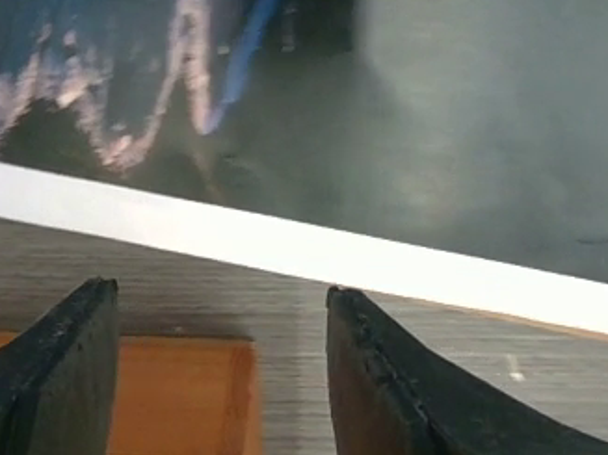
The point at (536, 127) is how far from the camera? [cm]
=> Roughly 20.3 cm.
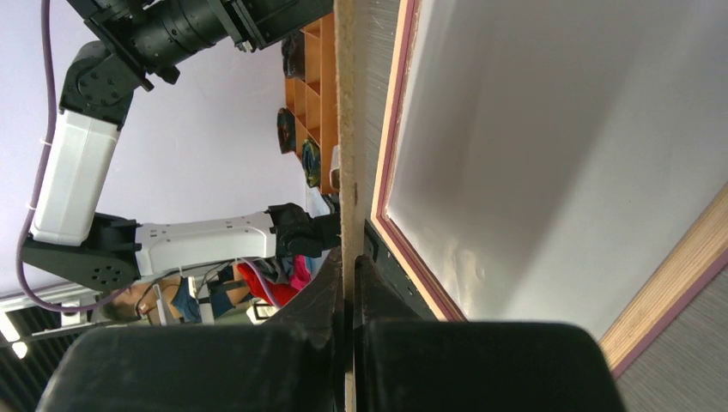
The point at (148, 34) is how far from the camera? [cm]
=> Roughly 36.4 cm.
